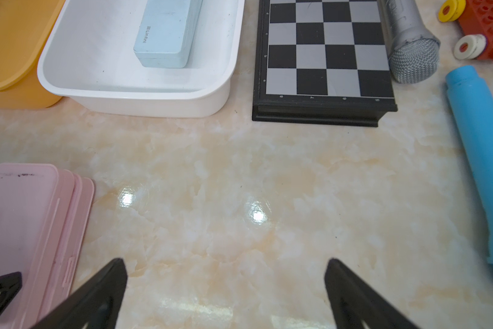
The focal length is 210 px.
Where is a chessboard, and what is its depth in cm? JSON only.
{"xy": [323, 78], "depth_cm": 25.0}
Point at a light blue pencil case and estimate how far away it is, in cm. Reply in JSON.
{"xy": [162, 46], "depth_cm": 26.3}
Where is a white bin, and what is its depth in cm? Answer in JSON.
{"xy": [91, 69], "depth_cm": 32.4}
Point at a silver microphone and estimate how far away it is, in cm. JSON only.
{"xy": [412, 45], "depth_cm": 24.4}
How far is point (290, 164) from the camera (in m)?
0.258
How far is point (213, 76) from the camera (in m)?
0.311
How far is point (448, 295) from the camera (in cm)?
20.2
